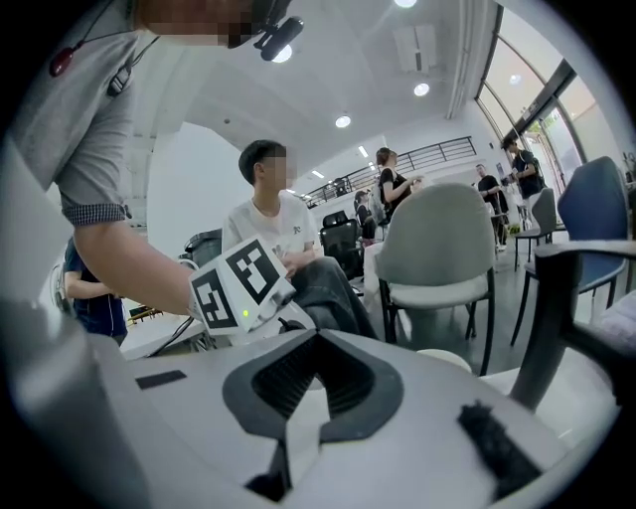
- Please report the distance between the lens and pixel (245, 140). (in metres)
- Estimated at 4.249 m.
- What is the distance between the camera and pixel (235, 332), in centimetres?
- Looks like 10.9 cm.
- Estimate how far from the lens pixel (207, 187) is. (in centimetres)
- About 194.4 cm.
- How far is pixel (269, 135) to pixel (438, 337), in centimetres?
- My estimate is 648.6 cm.
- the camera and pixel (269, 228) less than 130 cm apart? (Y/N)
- Y
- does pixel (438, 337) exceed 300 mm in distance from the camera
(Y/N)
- Y
